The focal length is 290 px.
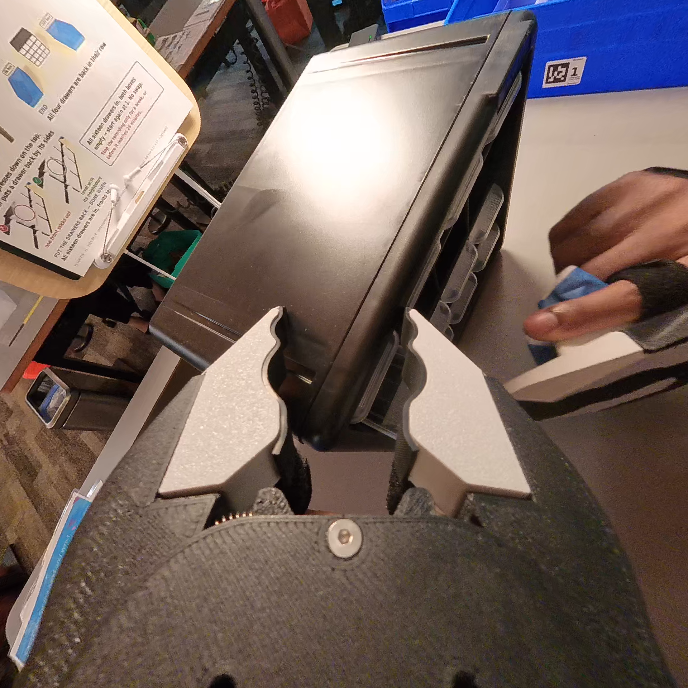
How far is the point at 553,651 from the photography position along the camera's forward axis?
39 mm

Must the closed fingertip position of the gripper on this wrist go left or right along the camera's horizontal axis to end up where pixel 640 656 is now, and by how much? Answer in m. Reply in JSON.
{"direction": "right", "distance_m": 0.042}

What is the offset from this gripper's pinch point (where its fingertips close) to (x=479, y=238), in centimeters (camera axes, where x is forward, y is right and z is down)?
(9.8, 11.7, -7.5)

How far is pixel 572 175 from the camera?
13.30 inches

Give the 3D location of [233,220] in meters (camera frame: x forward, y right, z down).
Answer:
(0.197, -0.076, -0.084)

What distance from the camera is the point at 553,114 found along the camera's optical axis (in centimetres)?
37.3

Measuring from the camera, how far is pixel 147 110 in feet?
1.234

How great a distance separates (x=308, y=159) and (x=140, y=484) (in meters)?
0.195

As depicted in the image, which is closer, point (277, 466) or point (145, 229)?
point (277, 466)

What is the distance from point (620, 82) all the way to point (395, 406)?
18.62 inches

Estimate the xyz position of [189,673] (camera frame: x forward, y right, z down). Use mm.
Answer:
(38, -20, 43)

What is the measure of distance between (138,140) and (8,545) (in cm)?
278.6

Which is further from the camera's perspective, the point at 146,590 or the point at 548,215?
the point at 548,215

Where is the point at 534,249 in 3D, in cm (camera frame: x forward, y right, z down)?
(32.7, 21.6, -10.7)

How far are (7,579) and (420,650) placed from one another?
279.5cm

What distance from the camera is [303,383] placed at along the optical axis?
136 mm

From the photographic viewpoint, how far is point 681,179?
14.2cm

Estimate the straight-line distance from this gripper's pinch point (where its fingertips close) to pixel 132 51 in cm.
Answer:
47.1

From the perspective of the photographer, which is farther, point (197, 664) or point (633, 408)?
point (633, 408)

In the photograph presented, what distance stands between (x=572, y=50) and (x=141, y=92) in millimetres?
521

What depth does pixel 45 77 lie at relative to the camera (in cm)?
31.0

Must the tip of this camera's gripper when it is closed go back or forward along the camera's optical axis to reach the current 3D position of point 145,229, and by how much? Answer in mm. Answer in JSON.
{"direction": "forward", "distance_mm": 2279}

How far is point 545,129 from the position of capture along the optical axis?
37.0 cm

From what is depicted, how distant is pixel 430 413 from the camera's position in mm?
79

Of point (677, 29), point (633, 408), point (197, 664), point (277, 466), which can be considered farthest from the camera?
point (677, 29)

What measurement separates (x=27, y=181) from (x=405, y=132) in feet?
1.380

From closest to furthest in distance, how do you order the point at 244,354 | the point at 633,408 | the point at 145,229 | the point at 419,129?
the point at 244,354
the point at 419,129
the point at 633,408
the point at 145,229
